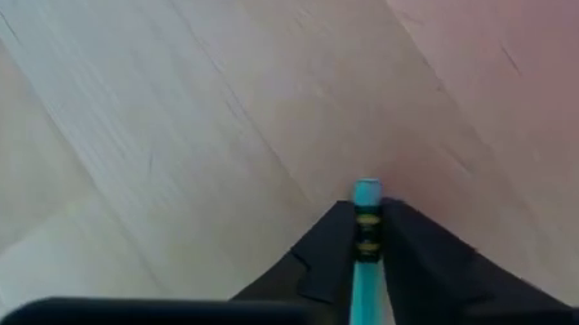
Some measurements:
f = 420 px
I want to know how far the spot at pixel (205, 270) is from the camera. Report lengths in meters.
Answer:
Roughly 0.110m.
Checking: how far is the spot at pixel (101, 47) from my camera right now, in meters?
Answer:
Maybe 0.112m.
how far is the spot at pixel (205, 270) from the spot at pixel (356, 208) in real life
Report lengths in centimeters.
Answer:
Somewhere around 4.2cm.
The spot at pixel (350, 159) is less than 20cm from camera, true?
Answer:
yes
